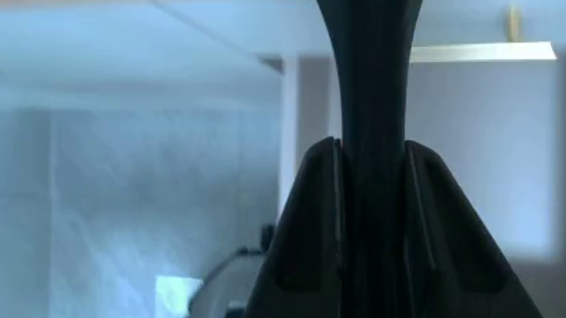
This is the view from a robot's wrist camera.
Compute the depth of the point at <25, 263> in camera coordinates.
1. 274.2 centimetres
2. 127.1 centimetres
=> 2
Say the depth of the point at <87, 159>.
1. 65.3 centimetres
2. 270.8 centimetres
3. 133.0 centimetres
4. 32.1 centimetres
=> 3
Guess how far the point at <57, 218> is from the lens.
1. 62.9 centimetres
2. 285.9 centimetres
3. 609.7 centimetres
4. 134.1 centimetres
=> 4
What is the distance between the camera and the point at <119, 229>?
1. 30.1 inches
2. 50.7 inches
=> 2
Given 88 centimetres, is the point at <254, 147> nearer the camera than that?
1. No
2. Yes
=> 1
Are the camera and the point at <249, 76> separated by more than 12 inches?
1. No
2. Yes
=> 2
